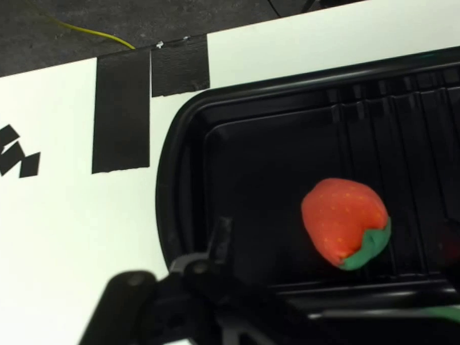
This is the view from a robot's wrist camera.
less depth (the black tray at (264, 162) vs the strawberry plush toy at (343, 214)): the strawberry plush toy
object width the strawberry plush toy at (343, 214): 4.6cm
